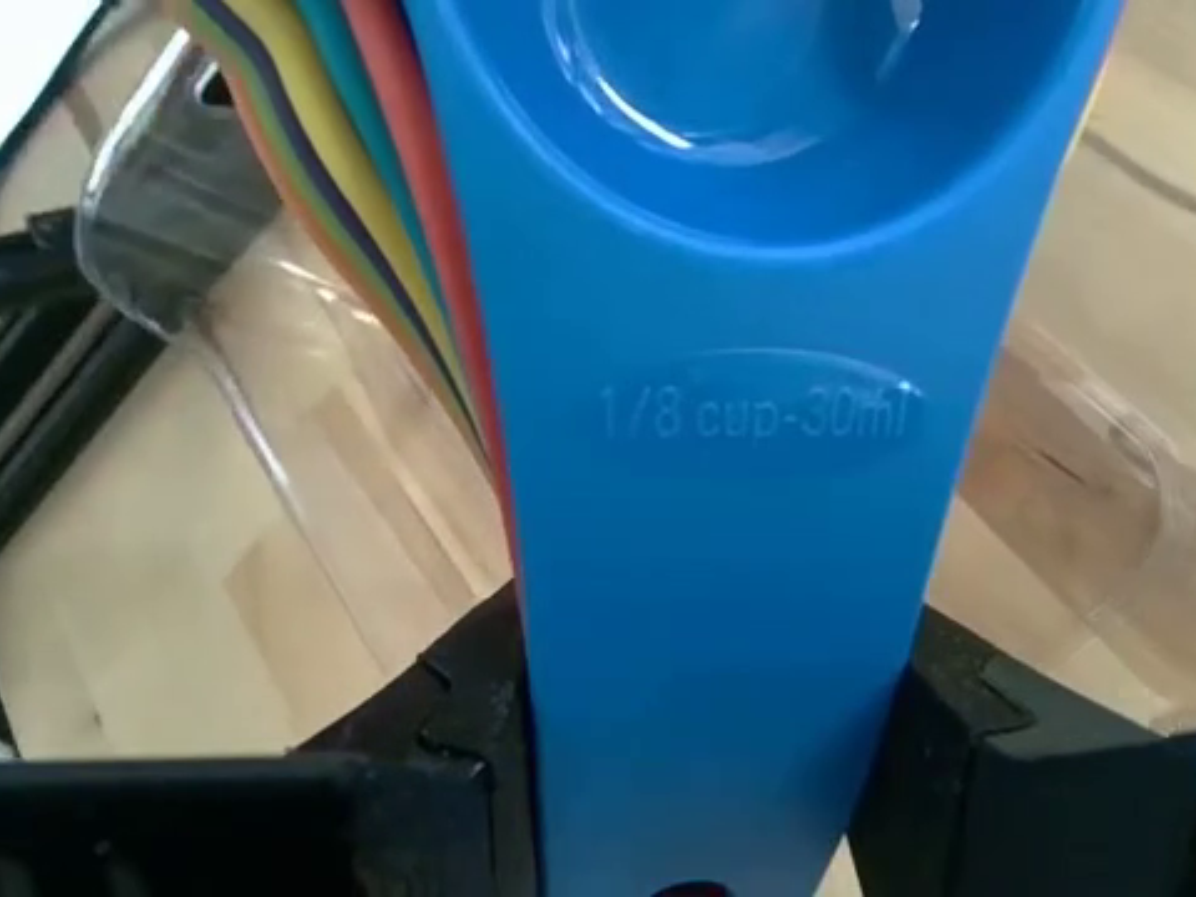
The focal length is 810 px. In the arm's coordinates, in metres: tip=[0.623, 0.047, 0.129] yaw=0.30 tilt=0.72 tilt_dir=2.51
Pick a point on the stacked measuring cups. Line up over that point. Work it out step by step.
Stacked measuring cups: pixel (753, 297)
Going straight down, the gripper lands at: (862, 599)
Offset right in the picture ≈ 0.026 m, after correcting for the viewing angle (in raw pixels, the point is left of the landing spot)
Offset up in the picture ≈ 0.019 m
Picture right, in the arm's axes = (cos(yaw), sin(yaw)) = (cos(0.30), sin(0.30)) = (0.955, 0.296)
Picture up, in the arm's axes = (-sin(yaw), cos(yaw)) = (-0.296, 0.955)
Move = offset right × picture right + offset up × picture up = 0.026 × (0.955, 0.296) + 0.019 × (-0.296, 0.955) = (0.019, 0.026) m
New position = tip + move = (0.623, 0.047) + (0.019, 0.026) = (0.642, 0.073) m
Distance to move = √(0.019² + 0.026²) = 0.032 m
Lined up already (within 0.02 m)? 0.032 ≥ 0.02, so no
